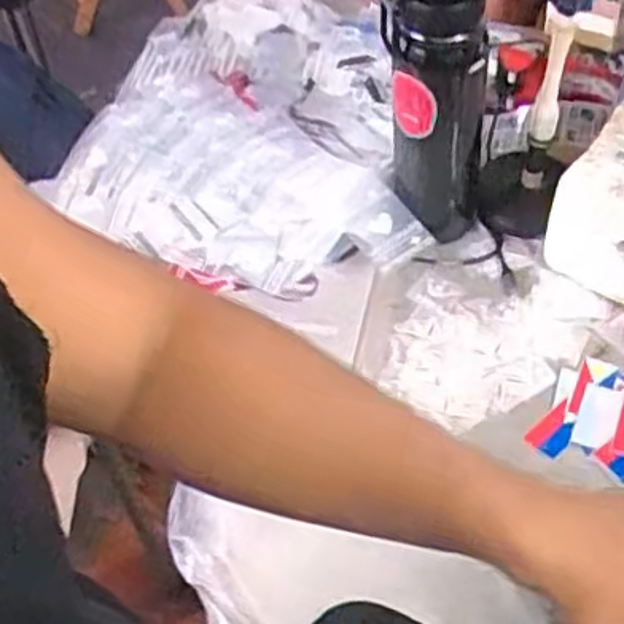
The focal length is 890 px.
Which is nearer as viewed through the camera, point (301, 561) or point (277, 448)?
point (277, 448)

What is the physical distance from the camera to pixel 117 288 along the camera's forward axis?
15.71 inches

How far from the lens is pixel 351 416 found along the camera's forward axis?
0.42 meters

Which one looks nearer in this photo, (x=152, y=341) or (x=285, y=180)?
(x=152, y=341)

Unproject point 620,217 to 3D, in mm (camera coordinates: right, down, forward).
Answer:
(261, -80, 736)

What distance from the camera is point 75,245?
392 millimetres

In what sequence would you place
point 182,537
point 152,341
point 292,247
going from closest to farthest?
point 152,341 < point 182,537 < point 292,247

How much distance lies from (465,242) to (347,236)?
0.12m

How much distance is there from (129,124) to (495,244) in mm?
412

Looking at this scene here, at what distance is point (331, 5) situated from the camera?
42.76 inches

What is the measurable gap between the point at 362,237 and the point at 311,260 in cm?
5.5

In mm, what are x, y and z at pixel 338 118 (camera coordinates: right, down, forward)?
(31, -209, 983)

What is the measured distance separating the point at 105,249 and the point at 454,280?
485mm

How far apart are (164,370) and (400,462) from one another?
0.12m

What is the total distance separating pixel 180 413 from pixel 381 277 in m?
0.41

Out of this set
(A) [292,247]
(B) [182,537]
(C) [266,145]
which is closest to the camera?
(B) [182,537]

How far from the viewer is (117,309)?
0.40 meters

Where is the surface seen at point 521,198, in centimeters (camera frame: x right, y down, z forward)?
(20.8, -11.2, 87.0)

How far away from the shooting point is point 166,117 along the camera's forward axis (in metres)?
1.00

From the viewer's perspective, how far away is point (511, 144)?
901 mm

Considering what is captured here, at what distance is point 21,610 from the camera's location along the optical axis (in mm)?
280

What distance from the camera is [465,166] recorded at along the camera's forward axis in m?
0.87
